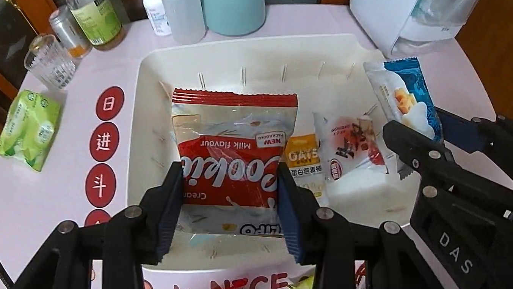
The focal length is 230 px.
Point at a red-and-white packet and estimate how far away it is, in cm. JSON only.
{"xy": [230, 137], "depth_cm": 11.4}
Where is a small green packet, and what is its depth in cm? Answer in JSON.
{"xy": [30, 127], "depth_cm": 29.6}
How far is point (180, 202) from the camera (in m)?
0.103
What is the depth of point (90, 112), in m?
0.345
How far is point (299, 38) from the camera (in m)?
0.277
